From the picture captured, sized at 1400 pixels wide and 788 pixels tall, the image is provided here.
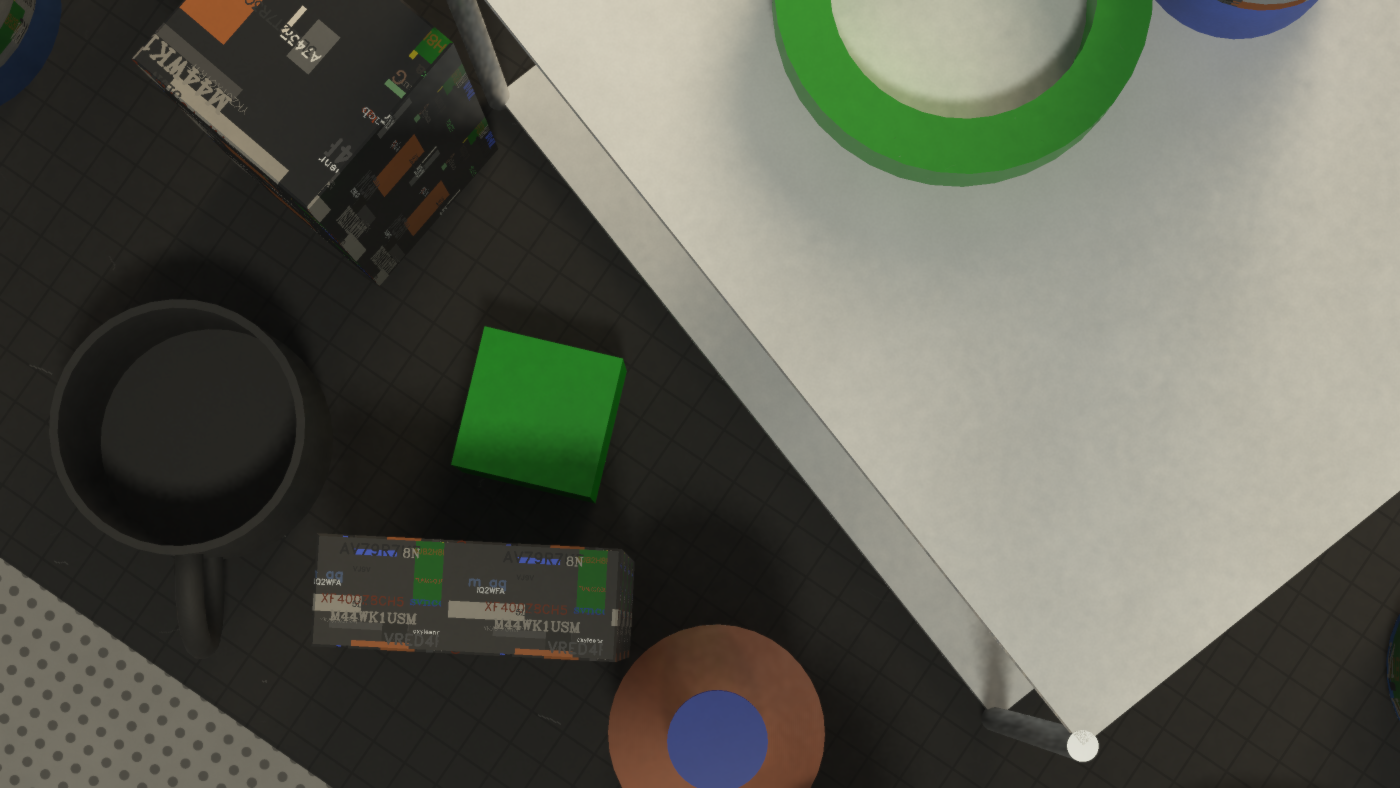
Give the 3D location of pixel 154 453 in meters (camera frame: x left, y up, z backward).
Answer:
(0.204, -0.022, -1.095)

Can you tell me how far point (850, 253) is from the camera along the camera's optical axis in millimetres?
845

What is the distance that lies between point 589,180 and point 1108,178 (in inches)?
11.78

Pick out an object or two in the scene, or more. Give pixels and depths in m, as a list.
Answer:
- box (330, 112): 0.905 m
- bottle (716, 714): 0.869 m

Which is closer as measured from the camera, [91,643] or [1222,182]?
[1222,182]

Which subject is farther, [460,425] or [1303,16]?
[460,425]

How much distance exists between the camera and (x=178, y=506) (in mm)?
1093

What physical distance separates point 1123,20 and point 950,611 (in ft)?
1.052

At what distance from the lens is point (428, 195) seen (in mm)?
1055

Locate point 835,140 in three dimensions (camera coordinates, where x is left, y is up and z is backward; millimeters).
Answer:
(-39, 74, -847)

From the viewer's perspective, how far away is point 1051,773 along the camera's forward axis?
108.9 cm

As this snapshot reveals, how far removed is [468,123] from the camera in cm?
102.1

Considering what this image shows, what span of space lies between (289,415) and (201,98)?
0.705 feet

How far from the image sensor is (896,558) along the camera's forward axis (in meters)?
1.087

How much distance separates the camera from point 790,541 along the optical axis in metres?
1.096

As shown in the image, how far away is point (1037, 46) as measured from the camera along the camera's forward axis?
33.46 inches

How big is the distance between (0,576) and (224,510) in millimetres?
685

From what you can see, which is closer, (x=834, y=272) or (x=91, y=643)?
(x=834, y=272)
